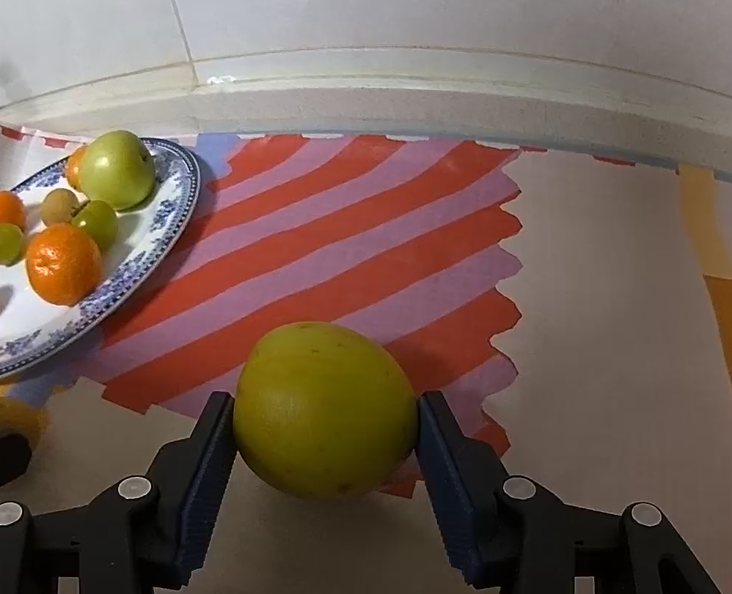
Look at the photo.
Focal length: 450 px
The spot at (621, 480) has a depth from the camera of 12cm.
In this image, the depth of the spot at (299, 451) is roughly 10cm.
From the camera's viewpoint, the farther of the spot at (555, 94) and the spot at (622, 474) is the spot at (555, 94).
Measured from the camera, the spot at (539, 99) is 21cm away.
